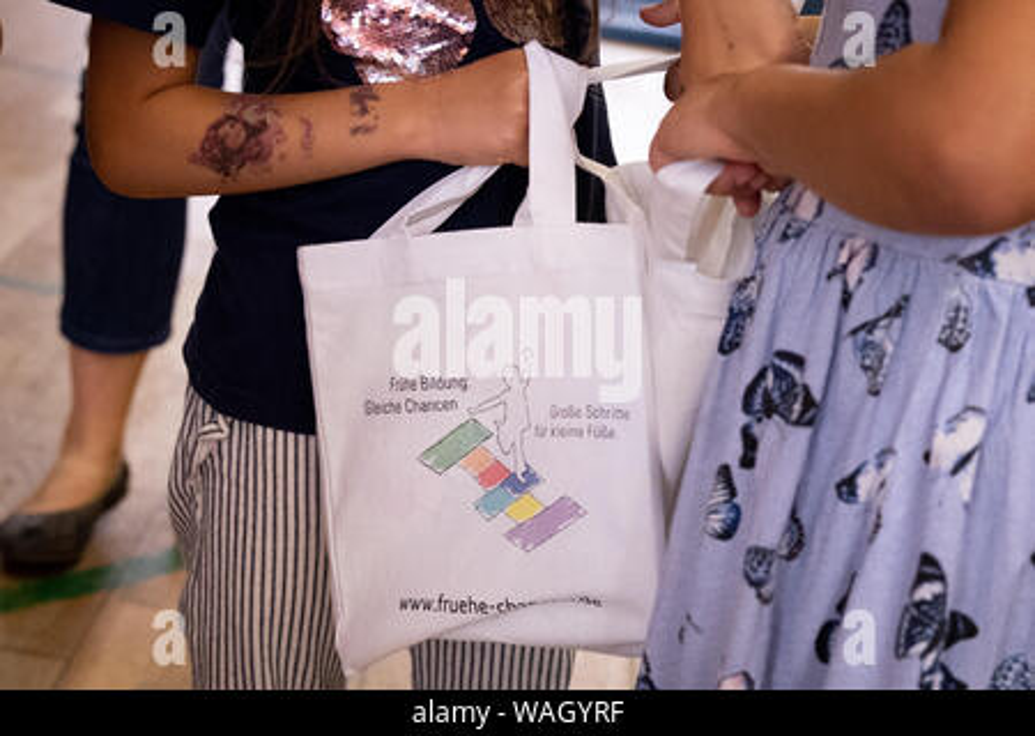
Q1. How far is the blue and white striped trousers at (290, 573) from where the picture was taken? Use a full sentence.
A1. Along the camera's viewing axis, the blue and white striped trousers at (290, 573) is 4.6 feet out.

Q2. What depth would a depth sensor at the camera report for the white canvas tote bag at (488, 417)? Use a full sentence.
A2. The distance from the camera to the white canvas tote bag at (488, 417) is 4.2 feet.

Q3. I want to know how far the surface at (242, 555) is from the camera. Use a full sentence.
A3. The distance from the camera to the surface at (242, 555) is 4.5 feet.

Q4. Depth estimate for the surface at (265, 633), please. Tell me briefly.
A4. The depth of the surface at (265, 633) is 4.6 feet.

